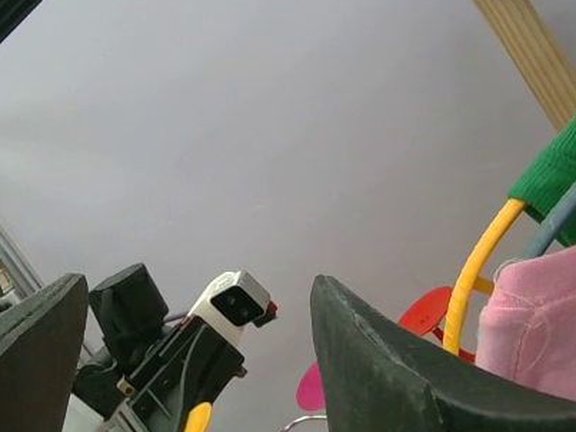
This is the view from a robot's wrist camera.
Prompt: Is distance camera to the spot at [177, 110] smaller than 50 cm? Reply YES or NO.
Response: NO

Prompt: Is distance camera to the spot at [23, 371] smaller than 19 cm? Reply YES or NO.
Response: YES

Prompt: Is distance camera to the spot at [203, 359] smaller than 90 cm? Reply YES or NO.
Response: YES

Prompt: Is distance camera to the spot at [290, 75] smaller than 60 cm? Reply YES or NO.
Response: NO

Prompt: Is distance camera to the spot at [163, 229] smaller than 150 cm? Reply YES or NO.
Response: YES

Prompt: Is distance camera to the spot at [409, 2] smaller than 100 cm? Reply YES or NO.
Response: YES

